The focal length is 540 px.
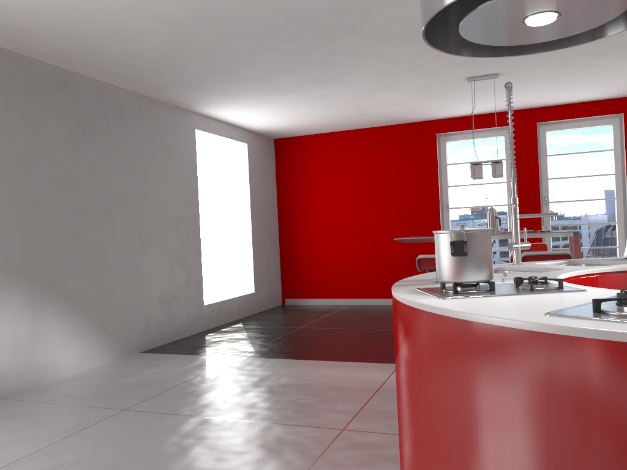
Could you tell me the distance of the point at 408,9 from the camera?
12.2ft

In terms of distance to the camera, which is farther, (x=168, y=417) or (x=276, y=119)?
(x=276, y=119)

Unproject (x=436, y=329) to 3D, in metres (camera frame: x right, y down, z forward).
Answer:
(0.34, 0.26, 1.48)

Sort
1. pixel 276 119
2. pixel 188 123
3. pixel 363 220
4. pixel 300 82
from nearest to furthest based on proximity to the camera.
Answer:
pixel 300 82 → pixel 188 123 → pixel 276 119 → pixel 363 220

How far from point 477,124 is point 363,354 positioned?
4.06 meters

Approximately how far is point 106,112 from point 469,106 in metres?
4.31

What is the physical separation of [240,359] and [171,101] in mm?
2910

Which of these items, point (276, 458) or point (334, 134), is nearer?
point (276, 458)

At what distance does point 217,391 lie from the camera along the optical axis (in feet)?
12.7

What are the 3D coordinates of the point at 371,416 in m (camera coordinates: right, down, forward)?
(0.34, 1.07, 3.20)

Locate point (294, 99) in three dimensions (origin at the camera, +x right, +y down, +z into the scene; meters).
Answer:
(-0.22, -1.52, 6.07)

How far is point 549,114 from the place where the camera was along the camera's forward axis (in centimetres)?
707

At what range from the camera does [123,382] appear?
14.0 ft

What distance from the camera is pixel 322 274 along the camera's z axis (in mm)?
8258

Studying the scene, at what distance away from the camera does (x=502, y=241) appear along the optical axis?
24.4 ft

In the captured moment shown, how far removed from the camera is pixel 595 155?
6996 millimetres

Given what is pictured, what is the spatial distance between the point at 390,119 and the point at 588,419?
6672 millimetres

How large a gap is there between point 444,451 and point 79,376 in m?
3.85

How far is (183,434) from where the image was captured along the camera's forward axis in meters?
3.05

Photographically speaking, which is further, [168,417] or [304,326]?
[304,326]

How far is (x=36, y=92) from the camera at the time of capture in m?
4.34

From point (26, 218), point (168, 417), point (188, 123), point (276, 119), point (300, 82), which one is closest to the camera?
point (168, 417)

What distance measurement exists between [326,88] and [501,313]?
4701 mm
